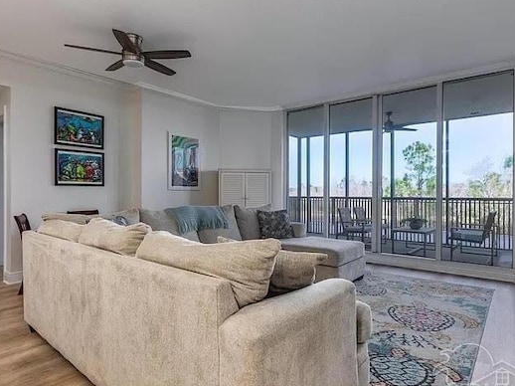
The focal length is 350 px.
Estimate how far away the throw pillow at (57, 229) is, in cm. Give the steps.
Opposite edges: (40, 224), (80, 233)
Real size ~ 27.5 cm
Size in pixels = sqrt((80 - 40)**2 + (233 - 224)**2) = 41 px
Distance from the camera = focal length * real size / size in pixels = 350 * 27.5 / 41 = 234.8 cm
